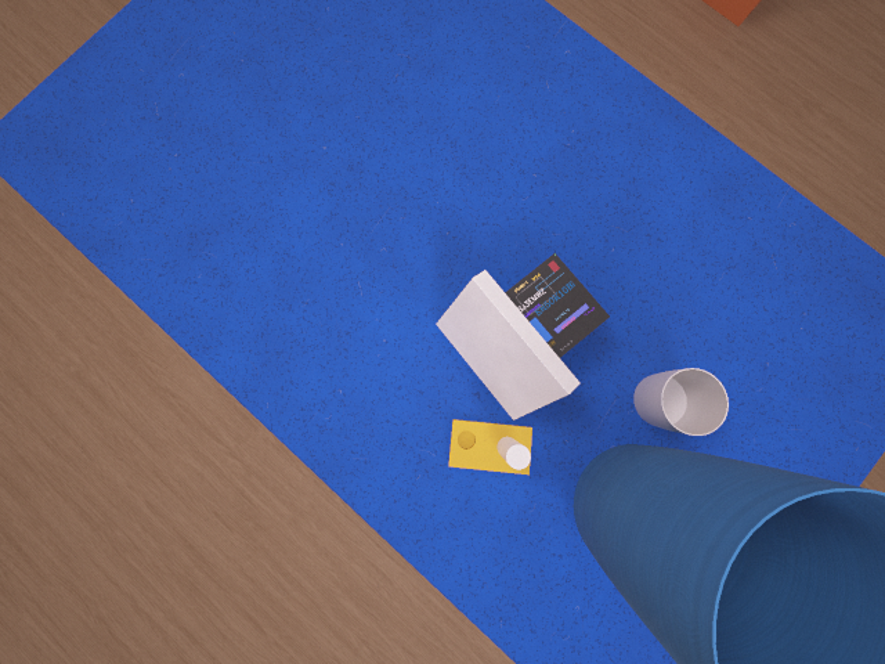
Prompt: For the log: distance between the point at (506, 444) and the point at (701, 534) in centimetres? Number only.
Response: 18.0

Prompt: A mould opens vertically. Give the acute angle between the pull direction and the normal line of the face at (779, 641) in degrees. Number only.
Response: 89

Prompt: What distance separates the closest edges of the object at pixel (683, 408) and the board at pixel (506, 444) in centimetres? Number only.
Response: 10.8

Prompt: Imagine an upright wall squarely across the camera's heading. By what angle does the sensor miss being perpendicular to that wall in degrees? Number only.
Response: 8

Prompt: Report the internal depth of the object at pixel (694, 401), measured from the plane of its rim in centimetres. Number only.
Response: 6.0

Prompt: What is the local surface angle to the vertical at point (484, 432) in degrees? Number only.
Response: 90

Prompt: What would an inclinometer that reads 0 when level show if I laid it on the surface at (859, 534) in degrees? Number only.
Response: 90

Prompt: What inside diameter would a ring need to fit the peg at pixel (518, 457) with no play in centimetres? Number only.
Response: 2.1

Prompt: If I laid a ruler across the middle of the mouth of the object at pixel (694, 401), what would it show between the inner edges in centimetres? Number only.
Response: 5.7

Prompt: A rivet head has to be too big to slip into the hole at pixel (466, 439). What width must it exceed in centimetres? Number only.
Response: 1.8

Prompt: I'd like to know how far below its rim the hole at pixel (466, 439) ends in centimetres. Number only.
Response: 0.7

